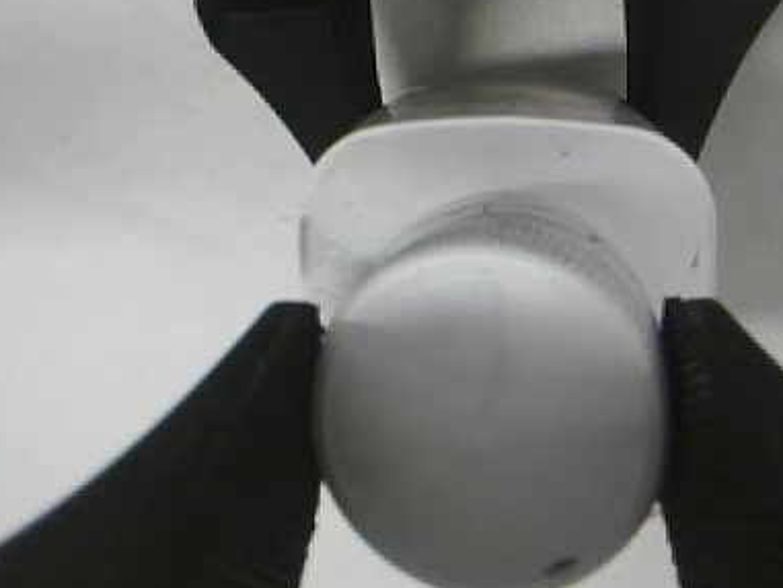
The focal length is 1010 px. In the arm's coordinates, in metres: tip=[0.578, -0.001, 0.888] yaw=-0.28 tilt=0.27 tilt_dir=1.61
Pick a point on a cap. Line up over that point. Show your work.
Cap: pixel (490, 471)
Going straight down, the gripper lands at: (494, 375)
Offset right in the picture ≈ 0.001 m
Offset up in the picture ≈ 0.000 m
Picture right, in the arm's axes = (cos(yaw), sin(yaw)) = (cos(-0.28), sin(-0.28)) = (0.961, -0.276)
Picture up, in the arm's axes = (-sin(yaw), cos(yaw)) = (0.276, 0.961)
Move = offset right × picture right + offset up × picture up = 0.001 × (0.961, -0.276) + 0.000 × (0.276, 0.961) = (0.001, 0.000) m
Target = tip + move = (0.578, -0.001) + (0.001, 0.000) = (0.579, -0.001) m
Distance to move = √(0.001² + 0.000²) = 0.001 m
Lined up to begin with (within 0.02 m)? 0.001 < 0.02, so yes
